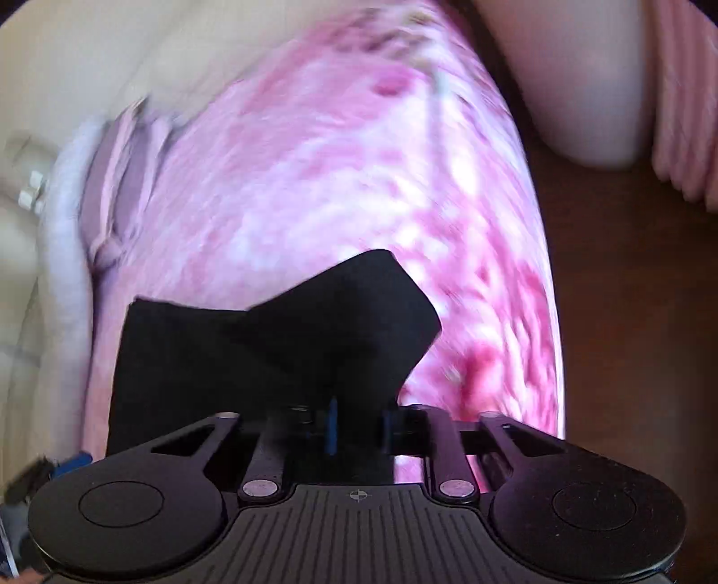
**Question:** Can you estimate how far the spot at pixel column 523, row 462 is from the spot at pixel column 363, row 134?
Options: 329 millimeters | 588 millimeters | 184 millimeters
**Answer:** 329 millimeters

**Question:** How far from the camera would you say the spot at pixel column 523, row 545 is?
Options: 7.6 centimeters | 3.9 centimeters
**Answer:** 3.9 centimeters

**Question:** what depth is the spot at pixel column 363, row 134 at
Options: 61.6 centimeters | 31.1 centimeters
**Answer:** 31.1 centimeters

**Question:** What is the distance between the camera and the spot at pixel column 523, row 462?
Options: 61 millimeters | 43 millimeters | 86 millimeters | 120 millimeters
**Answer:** 61 millimeters

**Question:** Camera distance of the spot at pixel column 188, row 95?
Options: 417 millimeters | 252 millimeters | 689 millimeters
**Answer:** 689 millimeters

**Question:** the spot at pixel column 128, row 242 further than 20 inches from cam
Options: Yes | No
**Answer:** Yes

